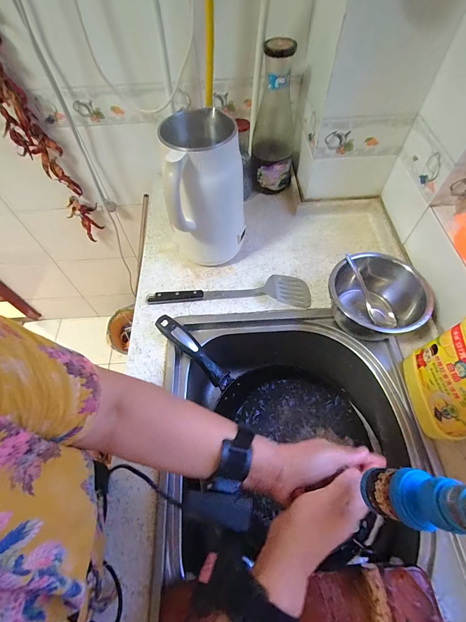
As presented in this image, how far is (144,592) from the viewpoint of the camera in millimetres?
399

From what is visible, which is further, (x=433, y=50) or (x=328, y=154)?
(x=328, y=154)

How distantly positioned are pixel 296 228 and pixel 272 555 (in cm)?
64.9

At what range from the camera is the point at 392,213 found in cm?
68.3

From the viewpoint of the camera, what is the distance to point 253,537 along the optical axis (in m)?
0.310

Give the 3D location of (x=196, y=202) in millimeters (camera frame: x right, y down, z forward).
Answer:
(-65, -195, 524)

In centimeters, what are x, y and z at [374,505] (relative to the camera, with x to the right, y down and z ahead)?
(12.8, 17.6, 26.5)

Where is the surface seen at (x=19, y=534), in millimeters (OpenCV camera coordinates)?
(-155, 162, 212)

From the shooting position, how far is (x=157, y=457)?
1.044 ft

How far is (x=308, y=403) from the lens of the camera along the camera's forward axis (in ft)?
1.992

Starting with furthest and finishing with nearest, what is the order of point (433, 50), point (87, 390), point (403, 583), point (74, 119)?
point (74, 119), point (433, 50), point (403, 583), point (87, 390)

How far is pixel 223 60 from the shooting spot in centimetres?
63.2

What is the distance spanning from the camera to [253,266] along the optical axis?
0.676 metres

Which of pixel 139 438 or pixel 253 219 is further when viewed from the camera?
pixel 253 219

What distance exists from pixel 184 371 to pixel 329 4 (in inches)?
30.14

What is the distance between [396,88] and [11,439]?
2.496 ft

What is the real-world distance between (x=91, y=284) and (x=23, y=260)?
258 mm

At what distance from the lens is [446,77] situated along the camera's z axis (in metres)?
0.505

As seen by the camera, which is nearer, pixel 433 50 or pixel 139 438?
pixel 139 438

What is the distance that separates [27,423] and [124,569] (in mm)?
340

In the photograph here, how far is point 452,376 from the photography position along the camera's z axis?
1.362 feet

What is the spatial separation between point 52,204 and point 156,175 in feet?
1.104

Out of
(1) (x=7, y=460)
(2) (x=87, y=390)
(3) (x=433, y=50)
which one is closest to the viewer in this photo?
(1) (x=7, y=460)
